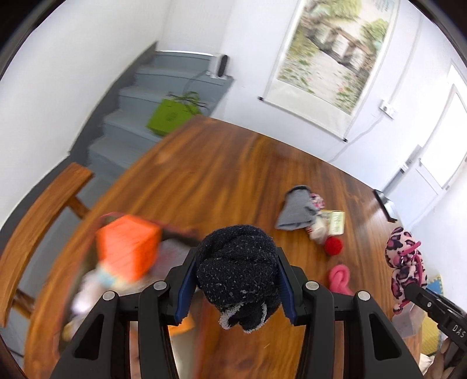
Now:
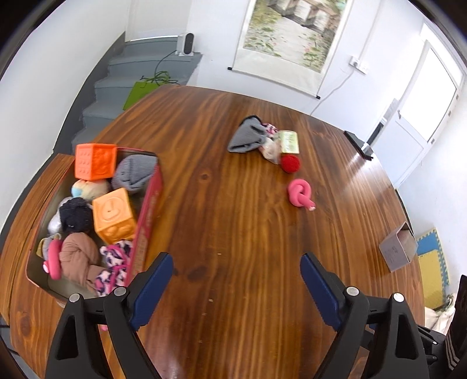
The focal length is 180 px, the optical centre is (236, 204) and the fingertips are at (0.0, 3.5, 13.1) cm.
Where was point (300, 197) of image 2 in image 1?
[340, 285]
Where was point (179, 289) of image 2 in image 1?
[228, 377]
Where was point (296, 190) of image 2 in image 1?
[337, 278]
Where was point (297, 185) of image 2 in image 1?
[339, 272]
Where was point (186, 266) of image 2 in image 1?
[236, 358]
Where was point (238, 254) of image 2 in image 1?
[282, 345]
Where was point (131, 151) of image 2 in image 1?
[176, 232]
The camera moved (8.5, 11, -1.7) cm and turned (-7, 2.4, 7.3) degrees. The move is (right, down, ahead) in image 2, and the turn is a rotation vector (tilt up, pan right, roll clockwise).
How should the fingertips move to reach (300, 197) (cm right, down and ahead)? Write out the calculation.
In image 1: (340, 285)
Lens distortion: too large to triangulate
Estimated depth ~ 31.0 cm
Right of the camera ~ 11.7 cm
Down from the camera ~ -1.3 cm
From the fingertips = (right, down, depth) - fingertips = (11.7, -1.3, 31.0) - (0.0, 3.5, 13.1) = (11.7, -4.8, 17.9) cm
Between the fingers? no
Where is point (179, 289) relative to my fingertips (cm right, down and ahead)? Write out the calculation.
In image 1: (228, 377)
Lens distortion: too large to triangulate
Estimated depth ~ 20.7 cm
Right of the camera ~ -7.4 cm
Down from the camera ~ 11.0 cm
From the fingertips = (right, down, depth) - fingertips = (-7.4, 11.0, 20.7) - (0.0, 3.5, 13.1) = (-7.4, 7.5, 7.6) cm
Between the fingers? no
